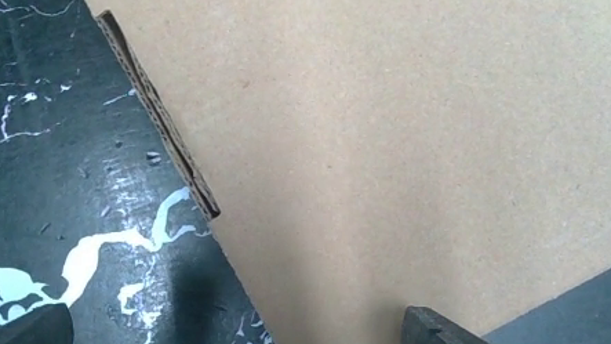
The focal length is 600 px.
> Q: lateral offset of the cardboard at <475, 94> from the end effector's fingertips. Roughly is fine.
6 centimeters to the right
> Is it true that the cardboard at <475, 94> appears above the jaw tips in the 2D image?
yes
